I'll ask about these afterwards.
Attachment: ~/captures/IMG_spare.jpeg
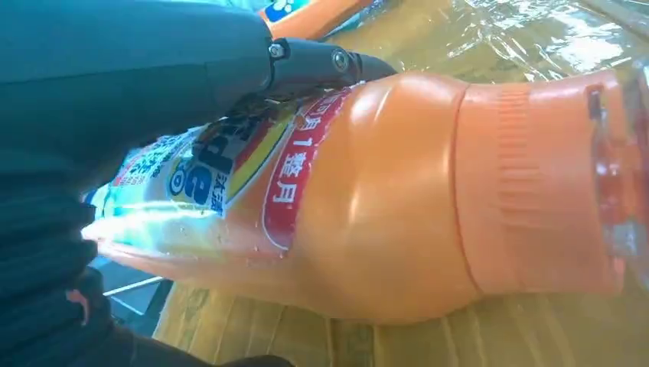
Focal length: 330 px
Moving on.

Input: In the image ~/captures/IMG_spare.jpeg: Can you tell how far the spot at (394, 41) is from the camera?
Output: 32.1 centimeters.
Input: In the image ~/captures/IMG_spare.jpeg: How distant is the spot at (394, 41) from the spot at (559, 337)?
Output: 29.5 centimeters.
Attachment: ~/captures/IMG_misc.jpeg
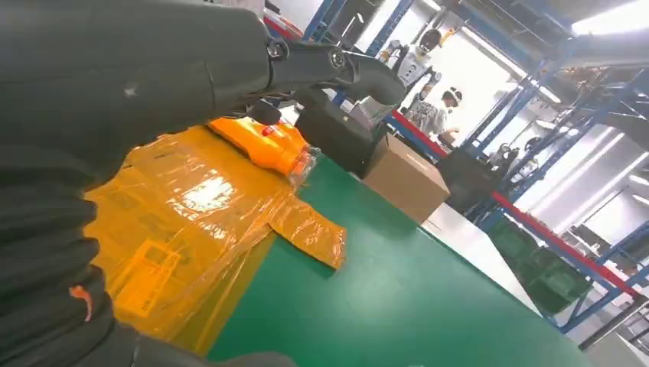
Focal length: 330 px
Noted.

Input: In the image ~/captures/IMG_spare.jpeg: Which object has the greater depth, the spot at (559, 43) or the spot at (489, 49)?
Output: The spot at (489, 49).
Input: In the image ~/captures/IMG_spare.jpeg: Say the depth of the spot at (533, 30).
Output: 20.4 centimeters.
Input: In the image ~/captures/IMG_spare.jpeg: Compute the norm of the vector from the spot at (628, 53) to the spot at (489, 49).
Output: 7.9 centimeters.
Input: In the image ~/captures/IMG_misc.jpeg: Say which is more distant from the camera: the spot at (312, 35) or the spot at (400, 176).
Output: The spot at (312, 35).
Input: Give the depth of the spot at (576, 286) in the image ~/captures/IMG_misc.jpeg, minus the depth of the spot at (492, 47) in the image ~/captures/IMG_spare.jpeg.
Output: 223.0 centimeters.
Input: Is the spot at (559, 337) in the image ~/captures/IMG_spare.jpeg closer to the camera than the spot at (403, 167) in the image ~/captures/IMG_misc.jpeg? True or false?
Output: True.
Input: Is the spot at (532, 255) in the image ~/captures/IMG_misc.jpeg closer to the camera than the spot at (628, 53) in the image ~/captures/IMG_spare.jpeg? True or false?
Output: False.
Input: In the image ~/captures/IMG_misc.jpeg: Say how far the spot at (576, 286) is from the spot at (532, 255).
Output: 39.0 centimeters.
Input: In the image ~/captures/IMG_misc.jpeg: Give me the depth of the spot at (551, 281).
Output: 245.9 centimeters.
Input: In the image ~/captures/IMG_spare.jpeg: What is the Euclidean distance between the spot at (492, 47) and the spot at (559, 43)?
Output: 4.2 centimeters.
